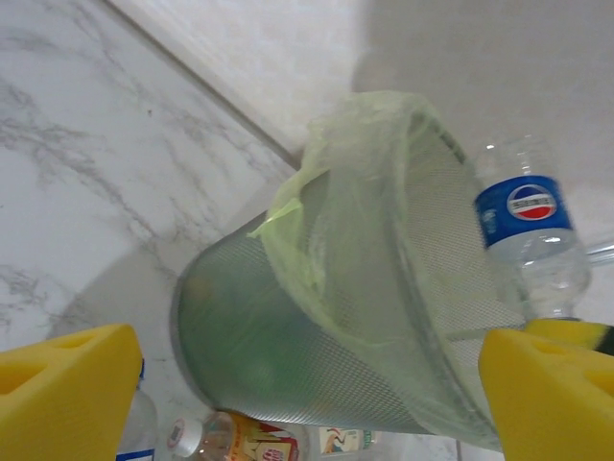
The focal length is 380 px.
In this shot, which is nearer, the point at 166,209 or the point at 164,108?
the point at 166,209

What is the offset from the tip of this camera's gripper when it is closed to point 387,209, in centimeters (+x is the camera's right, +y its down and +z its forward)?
(4.2, -4.0, 10.2)

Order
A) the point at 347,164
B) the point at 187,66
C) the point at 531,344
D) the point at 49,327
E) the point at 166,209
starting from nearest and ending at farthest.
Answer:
1. the point at 531,344
2. the point at 347,164
3. the point at 49,327
4. the point at 166,209
5. the point at 187,66

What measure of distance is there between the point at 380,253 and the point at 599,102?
51.3 cm

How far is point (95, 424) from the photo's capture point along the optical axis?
0.078 meters

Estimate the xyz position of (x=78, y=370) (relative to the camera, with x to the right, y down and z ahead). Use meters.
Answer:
(-0.044, 0.027, 0.072)

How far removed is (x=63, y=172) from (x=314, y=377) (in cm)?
30.2

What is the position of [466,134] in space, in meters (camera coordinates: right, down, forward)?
(0.252, -0.147, 0.586)

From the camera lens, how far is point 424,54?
488 mm

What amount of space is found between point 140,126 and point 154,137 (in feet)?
0.066

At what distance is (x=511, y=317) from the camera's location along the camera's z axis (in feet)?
1.217

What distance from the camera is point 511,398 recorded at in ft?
0.266

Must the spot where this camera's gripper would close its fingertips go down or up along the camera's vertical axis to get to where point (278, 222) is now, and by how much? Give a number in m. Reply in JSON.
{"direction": "up", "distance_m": 0.034}

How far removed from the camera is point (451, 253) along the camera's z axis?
419 millimetres

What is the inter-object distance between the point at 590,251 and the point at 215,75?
82.1cm

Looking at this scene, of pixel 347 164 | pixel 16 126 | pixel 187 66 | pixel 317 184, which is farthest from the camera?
pixel 187 66

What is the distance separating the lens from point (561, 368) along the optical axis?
0.230 ft

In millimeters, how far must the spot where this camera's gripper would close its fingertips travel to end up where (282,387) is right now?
222

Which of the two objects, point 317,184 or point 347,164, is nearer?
point 347,164

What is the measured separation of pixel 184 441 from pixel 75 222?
8.74 inches

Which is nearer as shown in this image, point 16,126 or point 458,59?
point 16,126

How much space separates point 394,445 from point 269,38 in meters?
0.638

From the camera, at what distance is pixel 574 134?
558 millimetres

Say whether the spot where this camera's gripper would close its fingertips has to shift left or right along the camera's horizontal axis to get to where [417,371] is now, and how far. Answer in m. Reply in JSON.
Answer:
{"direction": "right", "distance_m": 0.058}

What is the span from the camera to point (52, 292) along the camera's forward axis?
1.046 ft

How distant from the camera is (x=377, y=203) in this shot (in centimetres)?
20.1

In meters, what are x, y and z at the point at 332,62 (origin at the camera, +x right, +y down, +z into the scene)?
(0.037, -0.228, 0.515)
